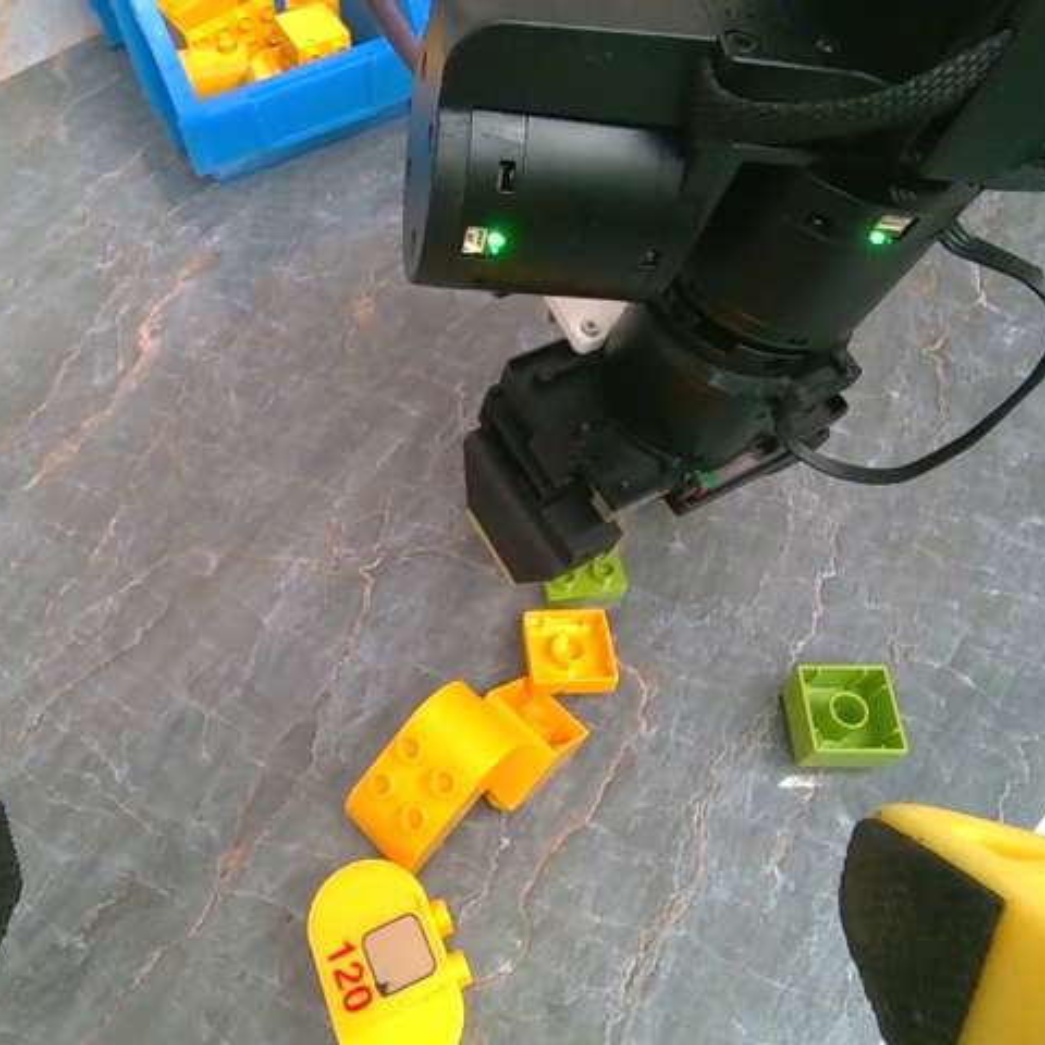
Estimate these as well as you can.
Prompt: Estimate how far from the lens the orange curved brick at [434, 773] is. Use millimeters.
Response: Roughly 279mm.

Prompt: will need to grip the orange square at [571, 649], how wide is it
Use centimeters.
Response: Roughly 3.4cm.

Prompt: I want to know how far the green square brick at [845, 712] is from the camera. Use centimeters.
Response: Roughly 30.8cm.

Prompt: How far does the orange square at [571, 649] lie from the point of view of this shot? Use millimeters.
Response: Roughly 330mm.

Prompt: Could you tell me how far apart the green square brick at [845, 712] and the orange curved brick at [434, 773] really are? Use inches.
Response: Roughly 6.0in.

